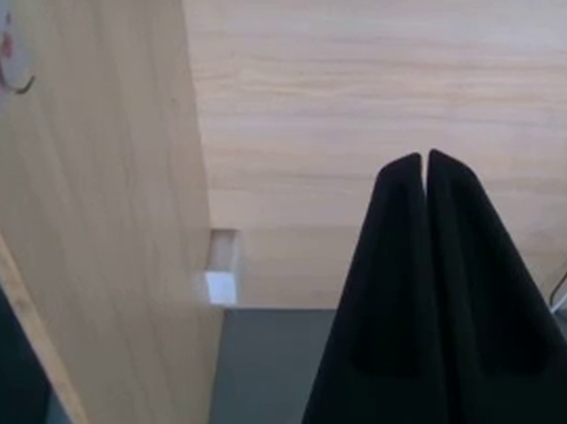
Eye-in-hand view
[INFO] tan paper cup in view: False.
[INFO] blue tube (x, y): Not found.
[INFO] estimated depth of the wooden side panel located at (400, 44): 83cm.
